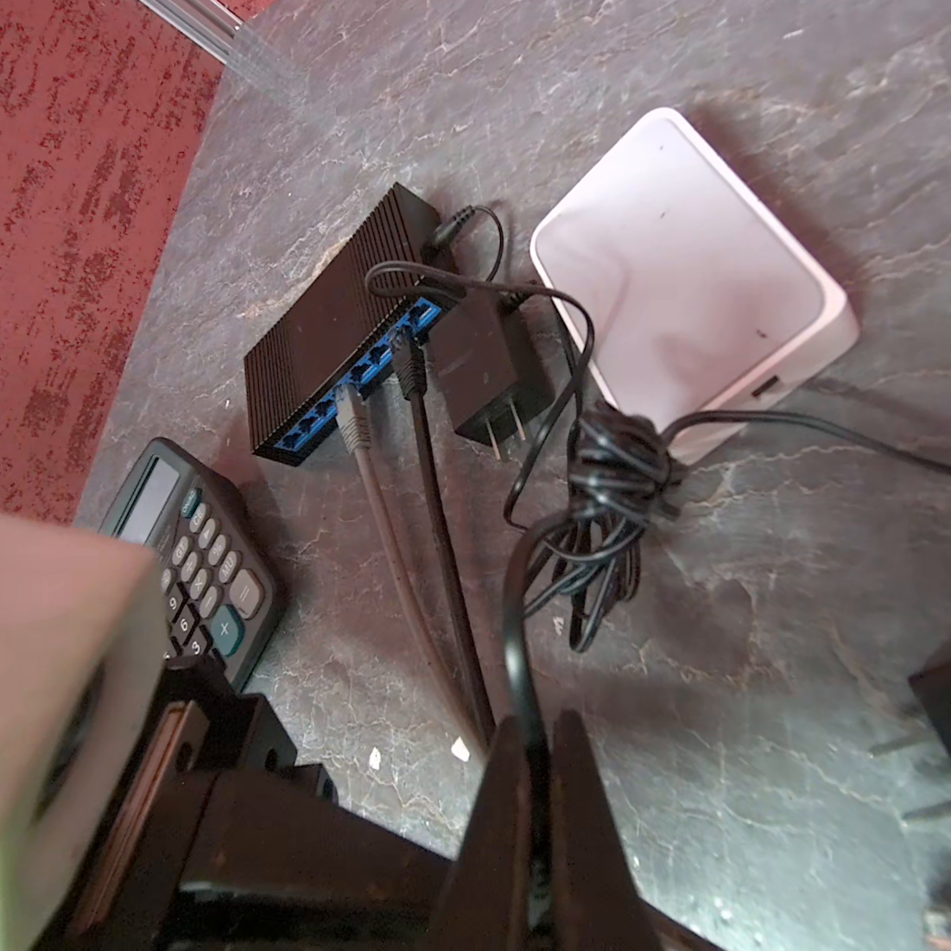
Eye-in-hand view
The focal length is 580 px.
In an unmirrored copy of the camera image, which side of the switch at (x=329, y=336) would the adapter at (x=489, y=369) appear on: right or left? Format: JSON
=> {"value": "right"}
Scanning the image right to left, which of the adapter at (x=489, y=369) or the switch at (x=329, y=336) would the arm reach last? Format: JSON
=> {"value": "the switch"}
